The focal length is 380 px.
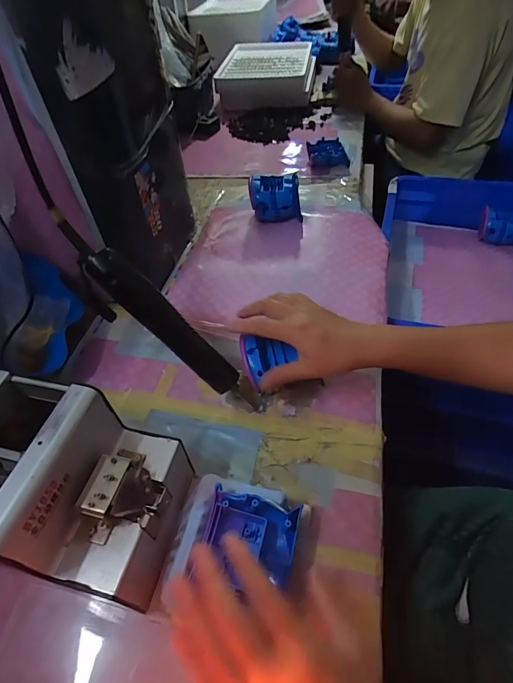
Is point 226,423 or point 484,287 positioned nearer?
point 226,423

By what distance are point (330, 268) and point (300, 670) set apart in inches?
18.95

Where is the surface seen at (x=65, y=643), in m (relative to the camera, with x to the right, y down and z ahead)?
(-0.160, 0.254, 0.310)

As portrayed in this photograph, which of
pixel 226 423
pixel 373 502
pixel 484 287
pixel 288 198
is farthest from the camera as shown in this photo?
pixel 484 287

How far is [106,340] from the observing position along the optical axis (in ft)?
1.722

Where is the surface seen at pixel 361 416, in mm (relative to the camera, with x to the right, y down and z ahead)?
(120, 87, 432)

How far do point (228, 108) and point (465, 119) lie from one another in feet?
2.067

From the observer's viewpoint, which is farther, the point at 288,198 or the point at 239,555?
the point at 288,198

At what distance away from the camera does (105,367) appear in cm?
49.8

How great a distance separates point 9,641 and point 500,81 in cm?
133.0

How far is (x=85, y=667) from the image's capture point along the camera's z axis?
0.296m

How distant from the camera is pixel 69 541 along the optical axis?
0.282 metres

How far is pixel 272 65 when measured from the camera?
1085 millimetres

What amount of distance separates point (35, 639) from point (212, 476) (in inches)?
7.72

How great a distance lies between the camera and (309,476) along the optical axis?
38.7cm

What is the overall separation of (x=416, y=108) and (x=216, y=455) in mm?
914

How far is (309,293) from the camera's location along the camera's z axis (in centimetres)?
55.2

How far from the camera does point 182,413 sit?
0.447 meters

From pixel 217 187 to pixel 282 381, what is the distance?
1.806 ft

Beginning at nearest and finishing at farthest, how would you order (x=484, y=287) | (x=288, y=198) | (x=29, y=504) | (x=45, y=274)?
(x=29, y=504) < (x=45, y=274) < (x=288, y=198) < (x=484, y=287)

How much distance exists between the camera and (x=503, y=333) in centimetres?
38.3

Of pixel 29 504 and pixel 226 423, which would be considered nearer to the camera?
pixel 29 504

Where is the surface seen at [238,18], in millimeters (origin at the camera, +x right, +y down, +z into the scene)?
(-56, -992, 1187)
